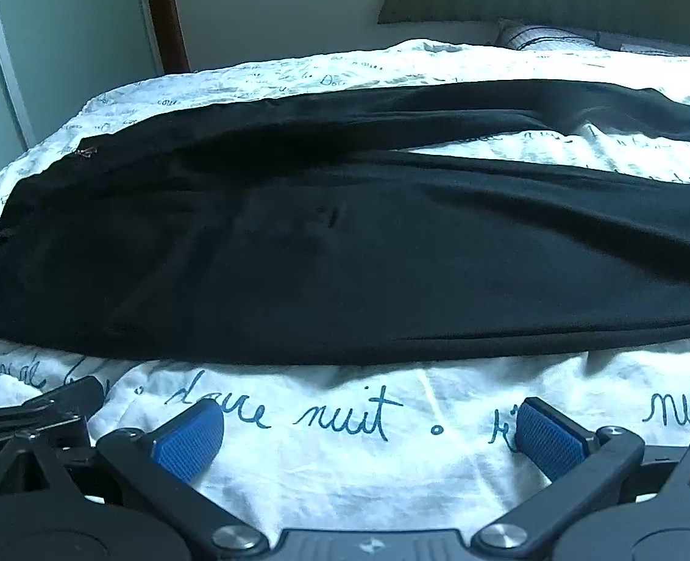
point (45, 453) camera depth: 2.9 inches
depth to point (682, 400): 5.7 inches
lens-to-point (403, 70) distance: 20.9 inches
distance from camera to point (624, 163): 11.1 inches
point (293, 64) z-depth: 26.8 inches
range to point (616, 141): 12.2 inches
